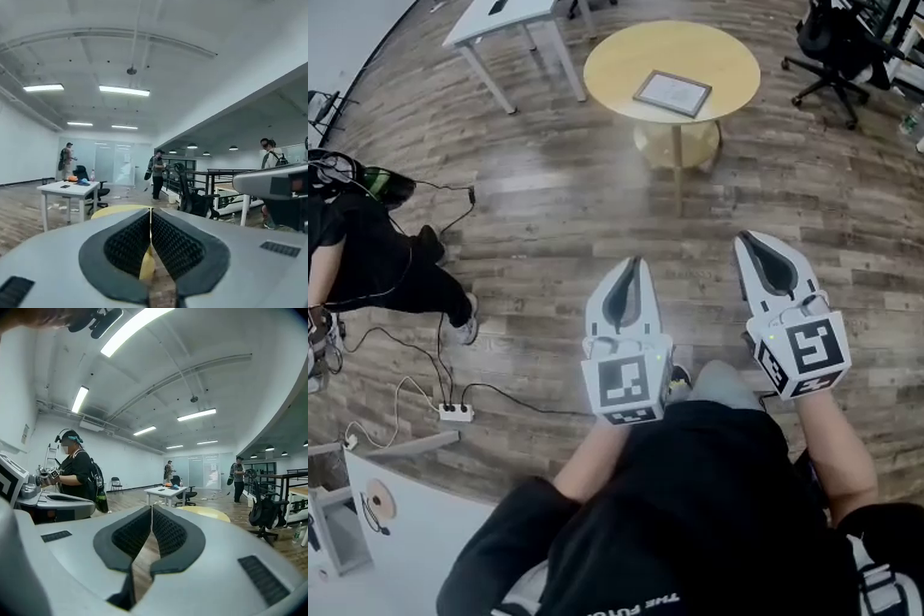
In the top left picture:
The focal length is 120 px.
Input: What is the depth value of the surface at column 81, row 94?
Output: 417.3 centimetres
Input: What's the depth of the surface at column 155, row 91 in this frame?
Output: 408.1 centimetres
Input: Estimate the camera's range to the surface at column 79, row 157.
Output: 588.9 centimetres
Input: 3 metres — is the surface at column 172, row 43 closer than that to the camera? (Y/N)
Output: Y
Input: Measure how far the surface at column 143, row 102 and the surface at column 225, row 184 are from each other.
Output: 424.6 centimetres
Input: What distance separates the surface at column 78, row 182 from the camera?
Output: 169.7 centimetres
